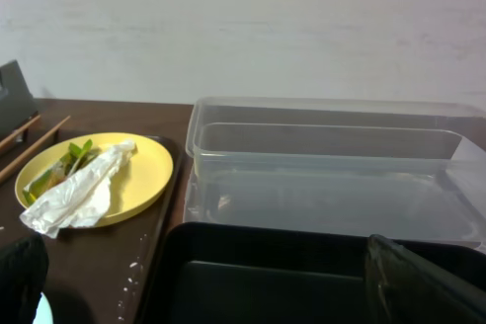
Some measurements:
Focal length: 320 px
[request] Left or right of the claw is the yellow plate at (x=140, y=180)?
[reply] left
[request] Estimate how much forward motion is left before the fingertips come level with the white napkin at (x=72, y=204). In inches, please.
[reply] 7.6in
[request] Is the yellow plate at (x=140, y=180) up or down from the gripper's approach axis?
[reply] down
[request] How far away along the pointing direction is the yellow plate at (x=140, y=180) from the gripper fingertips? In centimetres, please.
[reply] 27.3cm
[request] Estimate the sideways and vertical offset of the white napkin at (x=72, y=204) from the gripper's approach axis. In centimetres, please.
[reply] 13.0cm left, then 11.7cm down
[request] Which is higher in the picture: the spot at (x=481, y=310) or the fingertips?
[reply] the fingertips
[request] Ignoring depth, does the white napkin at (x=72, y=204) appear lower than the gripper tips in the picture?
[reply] no
